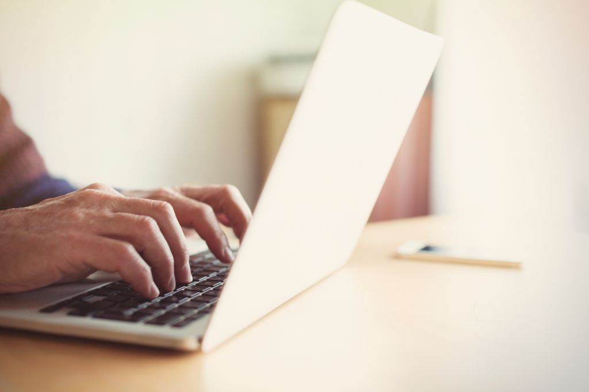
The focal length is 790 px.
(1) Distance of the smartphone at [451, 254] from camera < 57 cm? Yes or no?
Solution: no
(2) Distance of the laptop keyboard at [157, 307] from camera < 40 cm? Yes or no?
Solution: no
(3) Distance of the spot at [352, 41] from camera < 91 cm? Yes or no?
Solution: yes
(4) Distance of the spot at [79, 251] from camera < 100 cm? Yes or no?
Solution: yes
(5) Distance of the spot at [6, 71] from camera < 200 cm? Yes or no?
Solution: yes
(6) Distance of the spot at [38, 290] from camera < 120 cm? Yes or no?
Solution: yes
